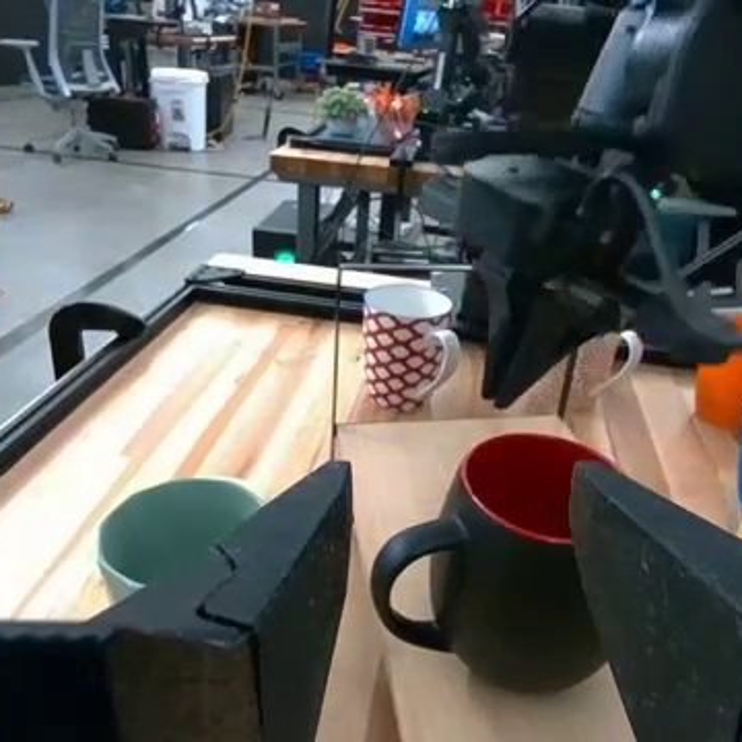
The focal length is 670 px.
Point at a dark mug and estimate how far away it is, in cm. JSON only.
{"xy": [514, 625], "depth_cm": 29.5}
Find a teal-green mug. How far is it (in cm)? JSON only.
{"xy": [161, 532], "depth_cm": 38.2}
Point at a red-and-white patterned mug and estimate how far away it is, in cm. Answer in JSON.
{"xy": [413, 347], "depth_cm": 62.1}
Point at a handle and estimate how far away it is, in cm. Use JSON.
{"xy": [435, 536], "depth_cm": 29.9}
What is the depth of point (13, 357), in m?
2.492
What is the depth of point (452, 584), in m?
0.310
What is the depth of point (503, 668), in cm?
31.3
